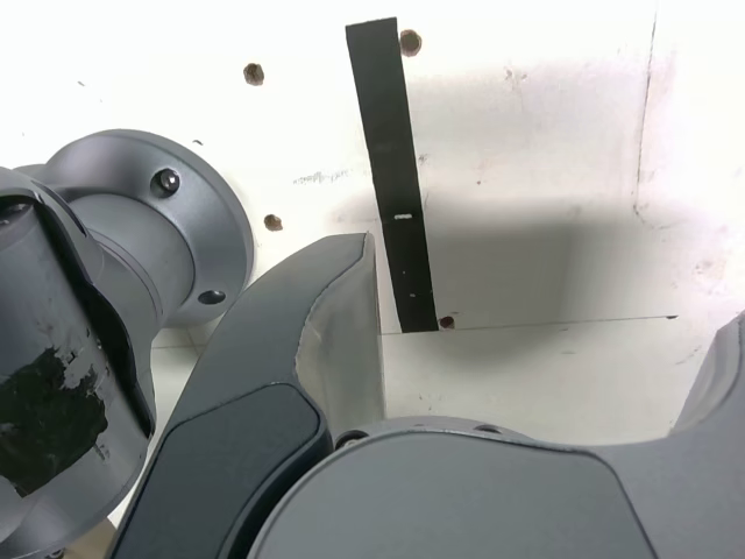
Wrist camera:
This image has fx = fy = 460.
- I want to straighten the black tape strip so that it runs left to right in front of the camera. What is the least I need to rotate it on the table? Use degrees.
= 80
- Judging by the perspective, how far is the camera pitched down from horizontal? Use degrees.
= 57
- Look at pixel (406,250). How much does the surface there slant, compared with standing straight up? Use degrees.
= 90
